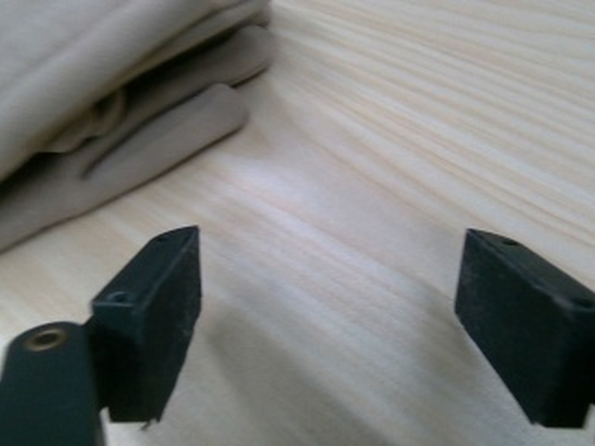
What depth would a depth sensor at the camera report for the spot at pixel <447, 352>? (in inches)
About 4.3 inches.
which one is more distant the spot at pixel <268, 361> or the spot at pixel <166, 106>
The spot at pixel <166, 106>.
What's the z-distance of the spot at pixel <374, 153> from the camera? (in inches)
About 5.4 inches.
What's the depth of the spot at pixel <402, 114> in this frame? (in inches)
About 5.7 inches.
